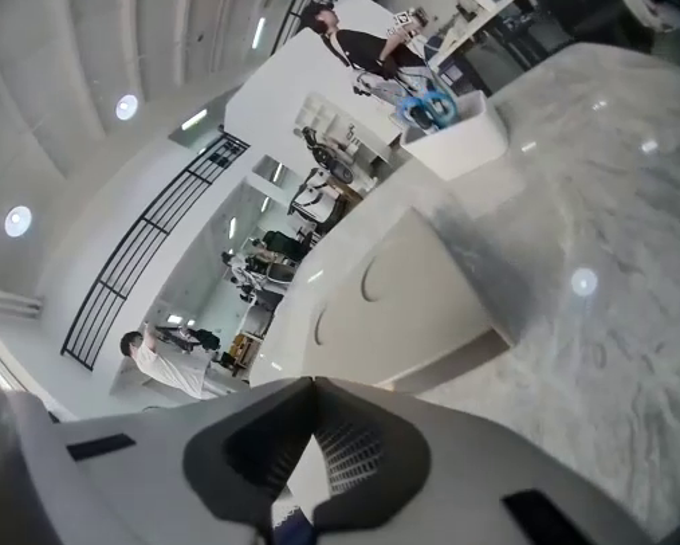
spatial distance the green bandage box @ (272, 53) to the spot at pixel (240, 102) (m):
No green bandage box in view
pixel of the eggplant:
Eggplant not visible
